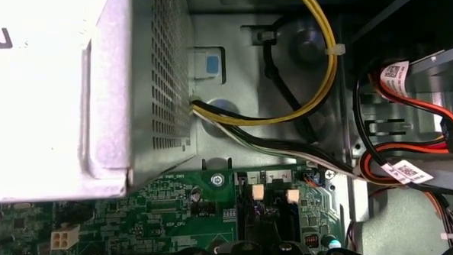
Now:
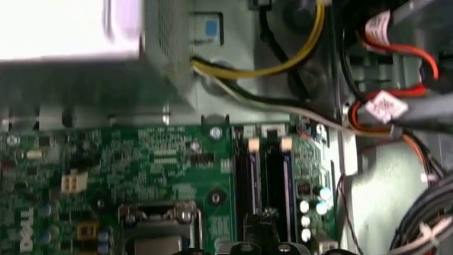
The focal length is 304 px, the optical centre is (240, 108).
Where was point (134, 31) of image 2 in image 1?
[119, 169]
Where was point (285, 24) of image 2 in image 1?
[291, 59]
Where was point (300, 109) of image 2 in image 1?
[308, 155]
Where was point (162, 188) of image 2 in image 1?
[160, 240]
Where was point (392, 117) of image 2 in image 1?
[411, 181]
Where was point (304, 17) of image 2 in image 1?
[311, 51]
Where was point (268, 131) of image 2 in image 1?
[274, 179]
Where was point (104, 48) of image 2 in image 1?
[82, 190]
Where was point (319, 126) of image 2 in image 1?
[328, 172]
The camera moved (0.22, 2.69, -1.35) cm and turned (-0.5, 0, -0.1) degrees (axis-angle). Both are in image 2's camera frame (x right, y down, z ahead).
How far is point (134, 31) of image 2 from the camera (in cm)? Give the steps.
Match in image 1: (119, 169)
Lens distortion: small
Without the rotation = (119, 169) rotated by (0.5, 0, 0.1) degrees = (119, 166)
Disparity in y = 166 - 31 = 135 px
Pixels from centre = 166 - 108 = 58 px
Depth = (focal length * move down - pixels from centre * move ahead) / disparity = (304 * 2.69 - 58 * (-1.35)) / 135 = (817.76 - (-78.3)) / 135 = 896.06 / 135 = 6.6 cm
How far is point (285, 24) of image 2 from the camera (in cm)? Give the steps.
Match in image 1: (291, 59)
Lens distortion: small
Without the rotation = (291, 59) rotated by (0.5, 0, 0.1) degrees = (291, 56)
Disparity in y = 56 - 24 = 32 px
Pixels from centre = 56 - 108 = -52 px
Depth = (focal length * move down - pixels from centre * move ahead) / disparity = (304 * 2.69 - (-52) * (-1.35)) / 32 = (817.76 - 70.2) / 32 = 747.56 / 32 = 23.4 cm
